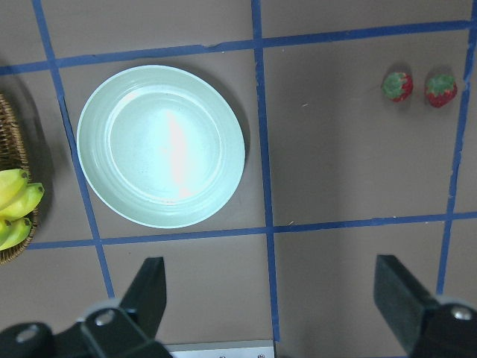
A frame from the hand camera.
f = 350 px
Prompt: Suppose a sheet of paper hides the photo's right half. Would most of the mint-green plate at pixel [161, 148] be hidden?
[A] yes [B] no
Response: B

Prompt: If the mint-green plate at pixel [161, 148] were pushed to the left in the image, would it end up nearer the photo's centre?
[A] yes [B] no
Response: B

